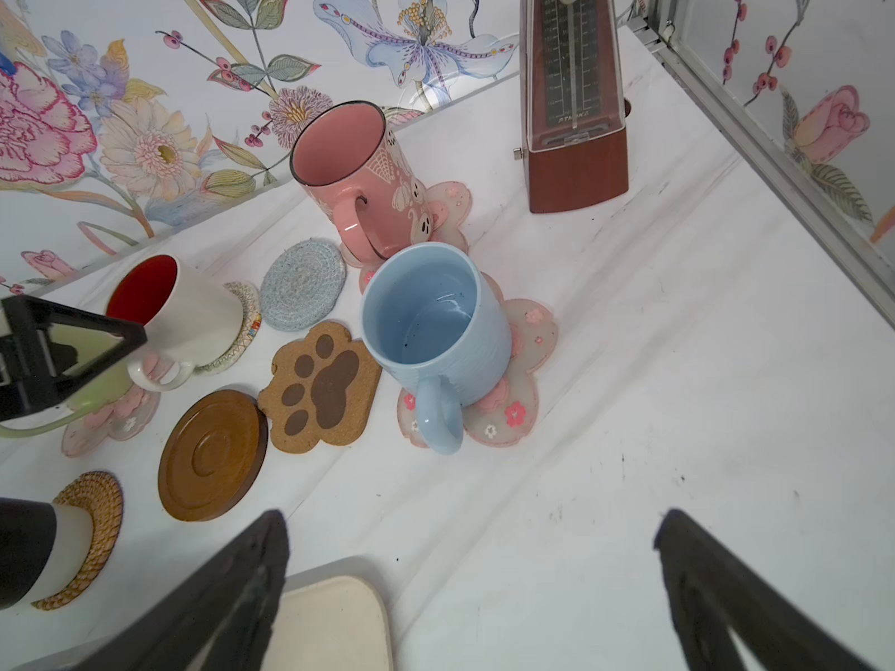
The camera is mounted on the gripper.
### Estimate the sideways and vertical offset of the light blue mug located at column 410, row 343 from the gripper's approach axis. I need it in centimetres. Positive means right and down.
[-4.9, 8.3]

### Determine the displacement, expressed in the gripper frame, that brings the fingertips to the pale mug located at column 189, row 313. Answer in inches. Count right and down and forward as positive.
[-10.0, 2.6, 10.0]

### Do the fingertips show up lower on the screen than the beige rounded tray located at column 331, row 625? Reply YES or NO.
NO.

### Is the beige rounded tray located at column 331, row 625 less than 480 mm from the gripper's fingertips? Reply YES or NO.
YES.

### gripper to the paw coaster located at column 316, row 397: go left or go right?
left

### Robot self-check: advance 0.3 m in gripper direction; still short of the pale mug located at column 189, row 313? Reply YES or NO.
NO.

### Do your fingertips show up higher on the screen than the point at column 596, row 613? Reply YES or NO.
YES.

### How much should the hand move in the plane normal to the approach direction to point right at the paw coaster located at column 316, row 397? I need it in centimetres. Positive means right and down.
[-13.5, 12.8]

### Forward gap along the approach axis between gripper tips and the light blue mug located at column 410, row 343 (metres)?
0.230

